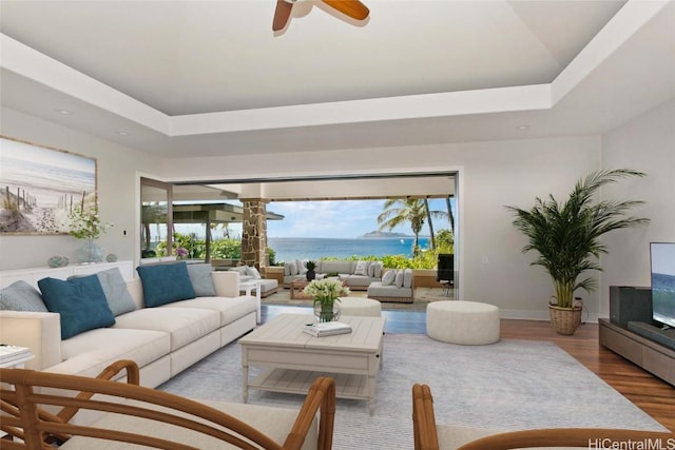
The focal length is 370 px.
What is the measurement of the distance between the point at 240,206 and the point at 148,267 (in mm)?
6269

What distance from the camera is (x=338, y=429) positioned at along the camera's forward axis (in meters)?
2.29

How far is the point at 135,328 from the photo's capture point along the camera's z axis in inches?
122

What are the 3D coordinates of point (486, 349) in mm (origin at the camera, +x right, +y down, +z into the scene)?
(1575, 1313, 3900)

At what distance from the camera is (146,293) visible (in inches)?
151

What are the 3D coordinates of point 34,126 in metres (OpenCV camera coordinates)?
(-3.52, -1.14, 4.29)

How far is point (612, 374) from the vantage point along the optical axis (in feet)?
10.5

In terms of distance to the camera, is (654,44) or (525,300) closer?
(654,44)

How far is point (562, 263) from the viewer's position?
4578 mm

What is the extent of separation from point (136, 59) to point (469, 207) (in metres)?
4.65

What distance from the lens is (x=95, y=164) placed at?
5.11 metres

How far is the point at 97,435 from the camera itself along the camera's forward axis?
0.95 meters

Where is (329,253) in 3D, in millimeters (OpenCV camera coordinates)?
(-713, 2567, 33312)

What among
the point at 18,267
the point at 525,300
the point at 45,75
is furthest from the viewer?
the point at 525,300

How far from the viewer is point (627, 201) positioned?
14.4 feet

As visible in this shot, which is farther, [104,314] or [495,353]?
[495,353]

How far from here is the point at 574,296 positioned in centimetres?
527

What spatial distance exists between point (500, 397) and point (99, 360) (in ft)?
9.09

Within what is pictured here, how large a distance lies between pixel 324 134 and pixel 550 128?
9.63 feet

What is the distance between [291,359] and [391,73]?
3.05 metres

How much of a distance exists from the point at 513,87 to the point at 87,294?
4.55 m

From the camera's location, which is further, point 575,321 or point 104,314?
point 575,321

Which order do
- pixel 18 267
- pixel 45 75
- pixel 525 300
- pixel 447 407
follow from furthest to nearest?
1. pixel 525 300
2. pixel 18 267
3. pixel 45 75
4. pixel 447 407
